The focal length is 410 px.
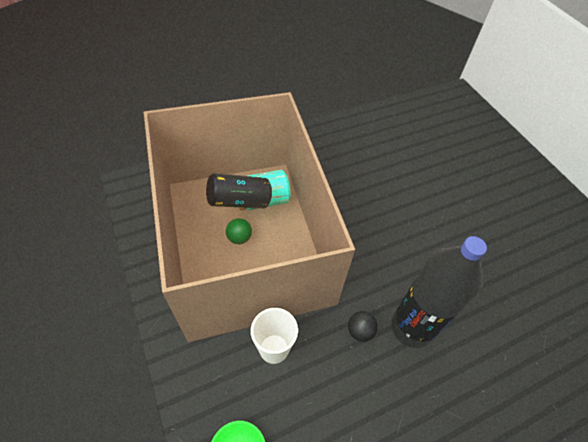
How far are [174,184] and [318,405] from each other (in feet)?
1.945

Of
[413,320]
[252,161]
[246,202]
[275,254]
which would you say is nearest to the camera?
[413,320]

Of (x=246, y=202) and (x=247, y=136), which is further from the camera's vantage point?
(x=247, y=136)

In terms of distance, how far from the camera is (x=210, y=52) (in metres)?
2.723

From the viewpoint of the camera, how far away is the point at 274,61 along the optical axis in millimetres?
2701

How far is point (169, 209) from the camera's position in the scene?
2.872 feet

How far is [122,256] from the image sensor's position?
34.61 inches

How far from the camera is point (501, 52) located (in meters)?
1.136

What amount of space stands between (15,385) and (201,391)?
1187mm

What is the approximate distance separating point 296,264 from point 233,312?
168 millimetres

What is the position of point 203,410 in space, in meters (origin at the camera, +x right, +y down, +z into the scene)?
(-0.157, 0.328, 0.714)

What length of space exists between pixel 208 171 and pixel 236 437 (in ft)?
1.900

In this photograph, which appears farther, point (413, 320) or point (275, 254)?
point (275, 254)

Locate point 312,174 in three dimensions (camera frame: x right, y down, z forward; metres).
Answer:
(0.036, -0.091, 0.805)

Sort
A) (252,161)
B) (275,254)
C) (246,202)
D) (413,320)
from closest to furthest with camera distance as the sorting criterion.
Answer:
1. (413,320)
2. (246,202)
3. (275,254)
4. (252,161)

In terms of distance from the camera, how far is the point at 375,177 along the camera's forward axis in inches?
40.89

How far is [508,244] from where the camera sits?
3.081 feet

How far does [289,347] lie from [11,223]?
178.0 cm

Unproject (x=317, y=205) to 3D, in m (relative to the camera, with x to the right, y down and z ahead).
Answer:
(0.046, -0.030, 0.815)

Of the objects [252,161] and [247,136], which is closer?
[247,136]

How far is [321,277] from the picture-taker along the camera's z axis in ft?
2.319

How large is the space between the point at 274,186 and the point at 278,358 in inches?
14.57

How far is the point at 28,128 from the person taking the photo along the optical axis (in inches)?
88.58
